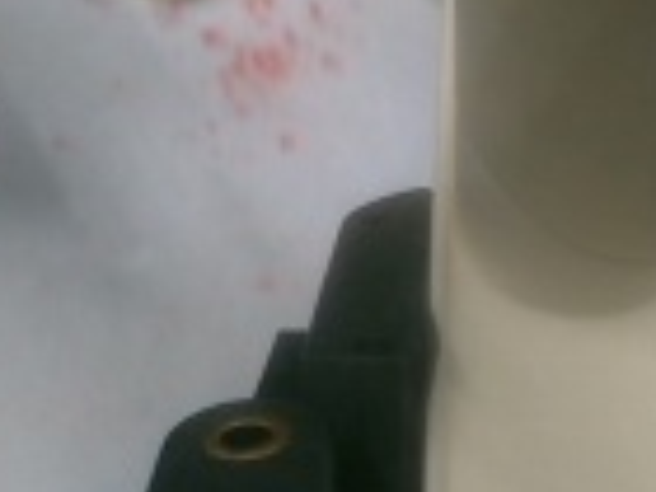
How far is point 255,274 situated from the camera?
23.5 centimetres

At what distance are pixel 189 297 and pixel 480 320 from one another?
0.149 m

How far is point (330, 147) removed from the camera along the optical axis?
0.849ft

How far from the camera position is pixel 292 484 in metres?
0.070

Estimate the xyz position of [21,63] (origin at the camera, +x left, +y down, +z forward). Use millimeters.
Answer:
(82, -50, 293)

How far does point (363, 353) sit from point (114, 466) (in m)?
0.138

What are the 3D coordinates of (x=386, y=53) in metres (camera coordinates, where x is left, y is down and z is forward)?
(-0.017, -0.053, 0.281)

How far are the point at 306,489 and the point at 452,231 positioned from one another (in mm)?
36

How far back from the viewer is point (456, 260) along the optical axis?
0.096 metres

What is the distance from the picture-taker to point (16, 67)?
0.960ft

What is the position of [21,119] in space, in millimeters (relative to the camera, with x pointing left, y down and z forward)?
(78, -33, 278)

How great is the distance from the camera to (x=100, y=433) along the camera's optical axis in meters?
0.213

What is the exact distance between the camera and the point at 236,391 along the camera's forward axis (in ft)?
0.707

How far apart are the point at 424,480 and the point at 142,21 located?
24.1cm

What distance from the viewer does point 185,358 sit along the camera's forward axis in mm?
222

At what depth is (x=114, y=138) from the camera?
270mm

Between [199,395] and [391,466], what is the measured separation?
0.459 ft
